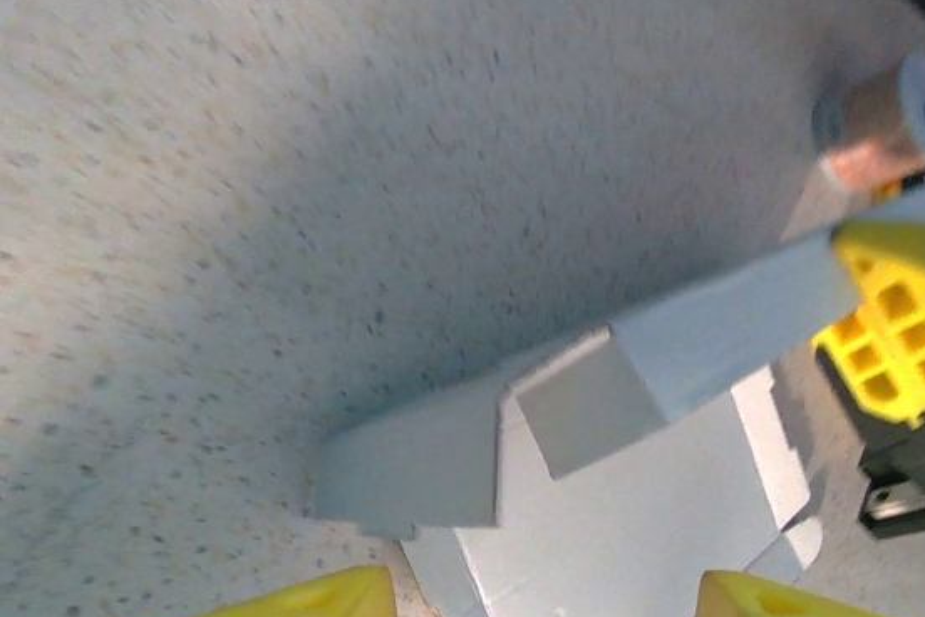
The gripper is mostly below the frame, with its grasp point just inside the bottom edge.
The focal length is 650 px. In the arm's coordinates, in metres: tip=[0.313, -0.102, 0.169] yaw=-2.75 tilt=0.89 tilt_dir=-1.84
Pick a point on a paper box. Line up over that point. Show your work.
Paper box: at (620, 518)
Going straight down, the gripper lands at: (262, 534)
Offset right in the image ≈ 0.163 m
Offset up in the image ≈ 0.002 m
Image right, in the arm's axes = (cos(yaw), sin(yaw)) = (cos(-2.75), sin(-2.75)) = (-0.924, -0.382)
Image up, in the arm's axes = (-sin(yaw), cos(yaw)) = (0.382, -0.924)
Move = offset right × image right + offset up × image up = 0.163 × (-0.924, -0.382) + 0.002 × (0.382, -0.924) = (-0.150, -0.064) m
New position = tip + move = (0.313, -0.102) + (-0.150, -0.064) = (0.163, -0.166) m
Distance to move = √((-0.150)² + (-0.064)²) = 0.163 m
Lined up before moving (within 0.02 m)? 0.163 ≥ 0.02, so no
